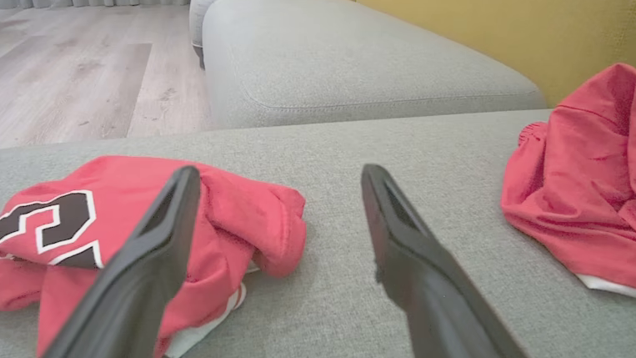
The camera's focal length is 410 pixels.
The z-distance from the camera to pixel (200, 109) is one thousand three hundred seventy-six millimetres.
Pixel (598, 96) appears at a camera distance of three hundred eight millimetres.
The segment joining pixel (313, 32) and pixel (200, 109) has a length of six hundred fifty-one millimetres.
